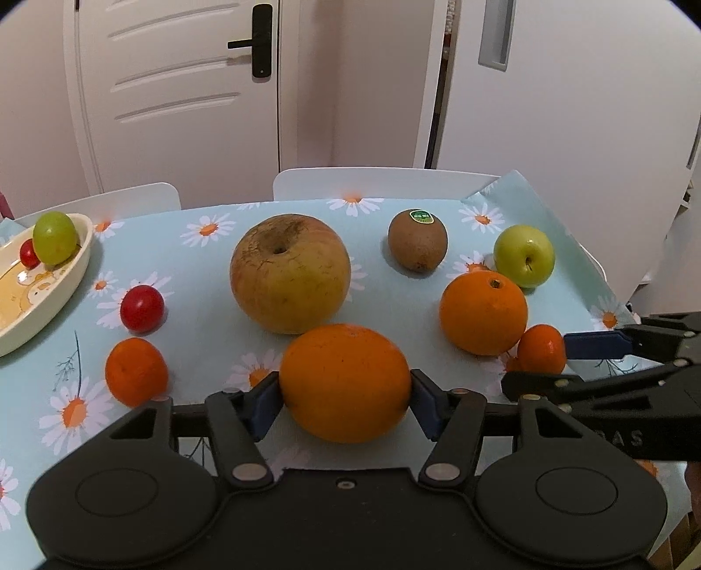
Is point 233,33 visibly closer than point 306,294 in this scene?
No

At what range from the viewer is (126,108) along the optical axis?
819 millimetres

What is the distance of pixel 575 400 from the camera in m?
0.108

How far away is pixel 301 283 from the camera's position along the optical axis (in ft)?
0.535

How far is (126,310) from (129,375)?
62 millimetres

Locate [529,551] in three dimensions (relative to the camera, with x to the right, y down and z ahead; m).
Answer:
(0.030, 0.040, 0.035)

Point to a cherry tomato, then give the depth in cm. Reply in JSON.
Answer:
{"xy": [141, 307], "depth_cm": 18.2}

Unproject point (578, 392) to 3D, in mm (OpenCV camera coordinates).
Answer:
(97, 37, 108)

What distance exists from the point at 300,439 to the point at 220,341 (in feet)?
0.273

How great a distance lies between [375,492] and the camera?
0.183ft

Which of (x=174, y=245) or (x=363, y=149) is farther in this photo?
(x=363, y=149)

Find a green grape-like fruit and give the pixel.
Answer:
(56, 237)

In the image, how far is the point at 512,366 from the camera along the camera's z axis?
0.191 meters

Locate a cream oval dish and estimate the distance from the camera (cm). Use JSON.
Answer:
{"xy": [66, 281], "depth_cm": 18.3}

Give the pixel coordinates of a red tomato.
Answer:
(29, 253)

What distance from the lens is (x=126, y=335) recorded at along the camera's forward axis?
0.190m

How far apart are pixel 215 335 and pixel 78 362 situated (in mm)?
108

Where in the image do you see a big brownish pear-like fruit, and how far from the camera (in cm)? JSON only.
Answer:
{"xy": [290, 274], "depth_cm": 16.2}

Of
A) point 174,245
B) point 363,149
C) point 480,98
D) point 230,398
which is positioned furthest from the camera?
point 363,149

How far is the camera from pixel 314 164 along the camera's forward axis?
1.144m

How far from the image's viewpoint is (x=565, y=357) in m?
0.170

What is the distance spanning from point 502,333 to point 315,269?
0.112 meters
